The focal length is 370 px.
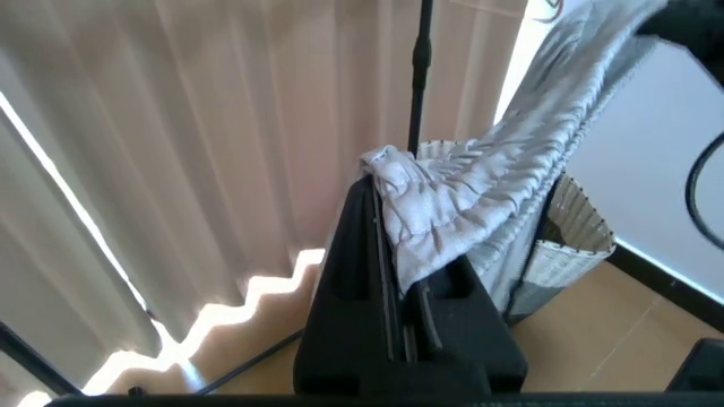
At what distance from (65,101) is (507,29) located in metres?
1.202

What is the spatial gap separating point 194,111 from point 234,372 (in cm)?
68.9

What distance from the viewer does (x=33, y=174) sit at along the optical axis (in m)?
0.611

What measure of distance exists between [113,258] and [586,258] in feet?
3.307

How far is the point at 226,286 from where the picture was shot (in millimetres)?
1035

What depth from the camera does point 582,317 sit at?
3.700 ft

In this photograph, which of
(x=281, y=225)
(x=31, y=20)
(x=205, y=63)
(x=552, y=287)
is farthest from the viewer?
(x=281, y=225)

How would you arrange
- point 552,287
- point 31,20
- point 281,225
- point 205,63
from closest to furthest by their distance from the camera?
point 31,20, point 205,63, point 552,287, point 281,225

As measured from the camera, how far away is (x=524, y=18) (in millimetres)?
1177

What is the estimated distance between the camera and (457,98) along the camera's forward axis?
1231mm

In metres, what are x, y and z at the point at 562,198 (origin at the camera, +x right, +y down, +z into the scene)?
(0.537, -0.020, 0.955)

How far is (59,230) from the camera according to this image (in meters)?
0.690

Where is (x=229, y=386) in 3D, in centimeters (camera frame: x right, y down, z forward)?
(-34.5, 47.8, 95.9)

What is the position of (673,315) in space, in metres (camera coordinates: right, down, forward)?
(0.995, 0.348, 1.139)

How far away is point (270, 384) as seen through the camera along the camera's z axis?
37.92 inches

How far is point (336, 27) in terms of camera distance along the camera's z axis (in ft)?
2.678

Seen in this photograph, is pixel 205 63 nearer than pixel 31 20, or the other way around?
pixel 31 20

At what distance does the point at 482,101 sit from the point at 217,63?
37.75 inches

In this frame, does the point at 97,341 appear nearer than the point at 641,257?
Yes

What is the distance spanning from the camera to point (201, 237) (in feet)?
2.939

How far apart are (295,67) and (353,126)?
25.0 cm

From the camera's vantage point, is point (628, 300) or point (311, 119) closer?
point (311, 119)

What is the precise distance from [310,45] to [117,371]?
0.981m
